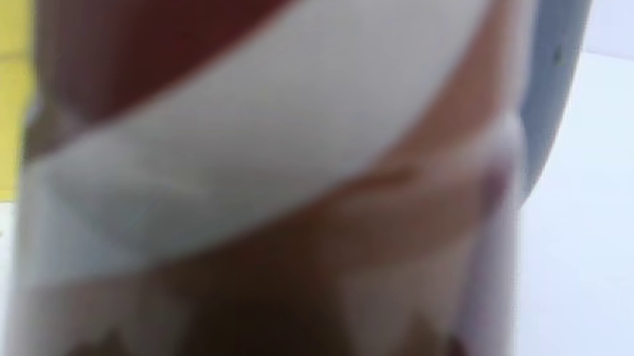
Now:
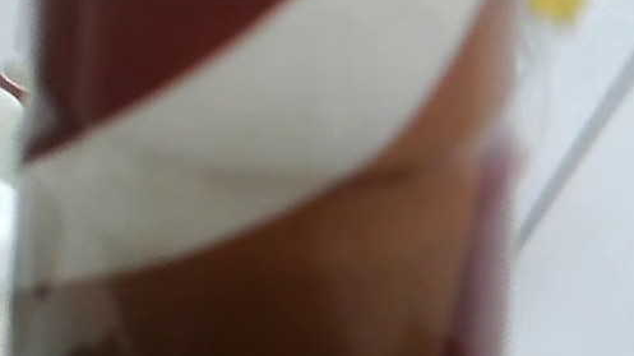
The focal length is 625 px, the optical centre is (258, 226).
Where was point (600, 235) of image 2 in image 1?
out of view
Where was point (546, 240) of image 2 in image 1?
out of view
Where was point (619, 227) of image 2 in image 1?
out of view
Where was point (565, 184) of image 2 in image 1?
out of view
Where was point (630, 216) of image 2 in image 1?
out of view
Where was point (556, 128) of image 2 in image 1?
out of view
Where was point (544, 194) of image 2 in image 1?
out of view
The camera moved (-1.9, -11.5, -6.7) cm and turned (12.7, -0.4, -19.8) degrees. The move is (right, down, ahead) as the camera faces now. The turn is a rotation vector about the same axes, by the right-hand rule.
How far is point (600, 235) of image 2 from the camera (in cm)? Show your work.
Same point in image 1: out of view, so can't triangulate
Depth by eye ≈ 35.9 cm
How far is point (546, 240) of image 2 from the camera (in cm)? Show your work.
Same point in image 1: out of view, so can't triangulate
Depth by eye ≈ 37.3 cm
